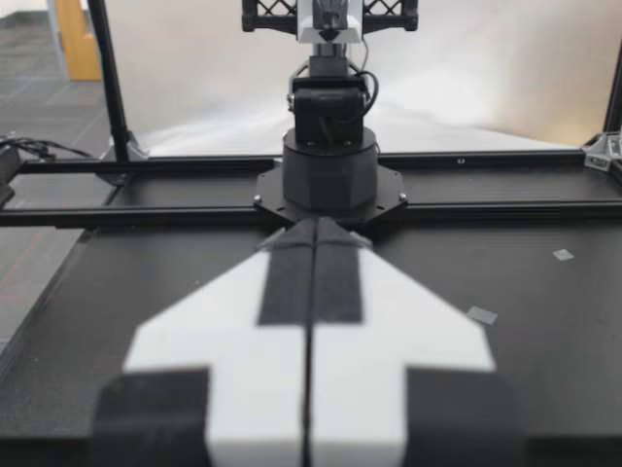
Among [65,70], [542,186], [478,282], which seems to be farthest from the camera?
[65,70]

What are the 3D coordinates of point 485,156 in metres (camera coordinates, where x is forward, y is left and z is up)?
(0.928, -0.266, 0.130)

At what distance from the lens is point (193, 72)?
956mm

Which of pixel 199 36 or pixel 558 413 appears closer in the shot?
pixel 558 413

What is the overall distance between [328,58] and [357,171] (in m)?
0.130

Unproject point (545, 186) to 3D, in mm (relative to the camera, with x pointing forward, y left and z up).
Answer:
(870, -334, 79)

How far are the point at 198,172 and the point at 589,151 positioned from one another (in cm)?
58.6

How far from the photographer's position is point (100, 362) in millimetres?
587

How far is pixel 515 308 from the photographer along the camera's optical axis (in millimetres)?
628

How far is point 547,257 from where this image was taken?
714 millimetres

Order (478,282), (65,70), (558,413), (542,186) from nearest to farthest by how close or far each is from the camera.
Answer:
1. (558,413)
2. (478,282)
3. (542,186)
4. (65,70)

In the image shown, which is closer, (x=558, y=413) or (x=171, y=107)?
(x=558, y=413)

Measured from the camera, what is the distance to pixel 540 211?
787 millimetres

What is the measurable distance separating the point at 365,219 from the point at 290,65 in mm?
352

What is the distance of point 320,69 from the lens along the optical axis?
2.247 feet

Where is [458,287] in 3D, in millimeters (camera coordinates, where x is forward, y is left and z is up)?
(663, -161, -48)

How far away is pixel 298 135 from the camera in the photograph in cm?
71.9

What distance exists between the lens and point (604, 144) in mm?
921

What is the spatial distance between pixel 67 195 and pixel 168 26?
0.955ft

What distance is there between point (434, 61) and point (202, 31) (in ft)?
1.192

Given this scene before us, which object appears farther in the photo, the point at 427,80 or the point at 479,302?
the point at 427,80

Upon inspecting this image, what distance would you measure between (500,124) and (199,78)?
48.5cm

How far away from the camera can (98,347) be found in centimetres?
60.0
